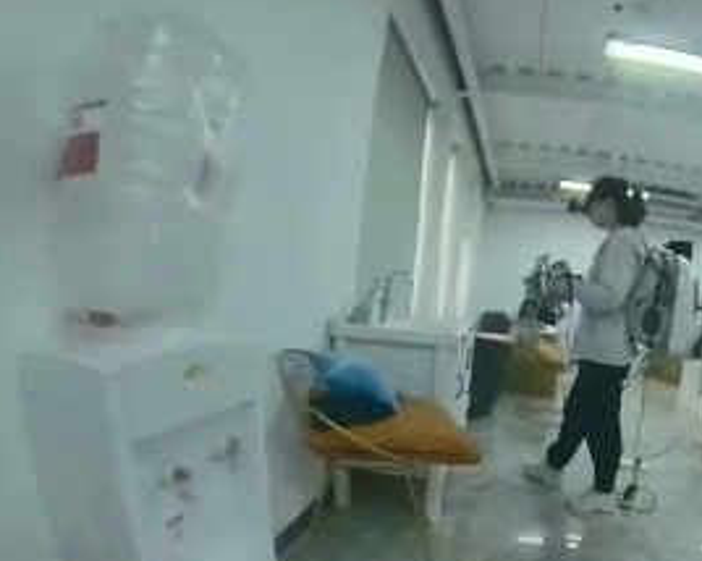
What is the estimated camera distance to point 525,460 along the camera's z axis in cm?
212.2

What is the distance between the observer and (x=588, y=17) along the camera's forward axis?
7.695ft

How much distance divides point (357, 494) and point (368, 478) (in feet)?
0.639

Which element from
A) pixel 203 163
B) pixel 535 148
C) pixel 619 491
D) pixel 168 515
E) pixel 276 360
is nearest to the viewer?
pixel 168 515

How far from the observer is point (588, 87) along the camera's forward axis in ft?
10.308

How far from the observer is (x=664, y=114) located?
2870 mm

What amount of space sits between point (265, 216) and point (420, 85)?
8.279 feet

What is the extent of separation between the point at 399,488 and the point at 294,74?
181.8 centimetres

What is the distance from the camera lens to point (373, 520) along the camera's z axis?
5.057 ft

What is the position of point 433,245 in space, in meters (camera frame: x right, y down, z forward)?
(0.753, -0.345, 3.765)

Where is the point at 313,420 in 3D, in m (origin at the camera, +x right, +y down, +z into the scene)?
(-0.114, 0.366, 1.052)

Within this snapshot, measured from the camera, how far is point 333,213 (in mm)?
1672

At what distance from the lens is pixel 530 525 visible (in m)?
1.381

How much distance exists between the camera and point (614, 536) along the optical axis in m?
1.198

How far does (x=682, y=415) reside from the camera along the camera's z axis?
295.4 centimetres

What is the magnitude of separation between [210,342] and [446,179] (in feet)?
11.932

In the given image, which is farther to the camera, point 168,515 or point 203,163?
point 203,163

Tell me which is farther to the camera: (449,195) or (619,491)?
(449,195)

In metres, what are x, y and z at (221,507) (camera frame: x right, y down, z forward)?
(-0.251, 0.378, 0.651)

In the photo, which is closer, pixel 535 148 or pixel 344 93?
pixel 344 93

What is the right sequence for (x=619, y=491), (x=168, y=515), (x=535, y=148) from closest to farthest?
(x=168, y=515), (x=619, y=491), (x=535, y=148)

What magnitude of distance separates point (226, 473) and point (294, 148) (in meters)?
1.039

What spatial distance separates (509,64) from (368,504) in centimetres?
363.5
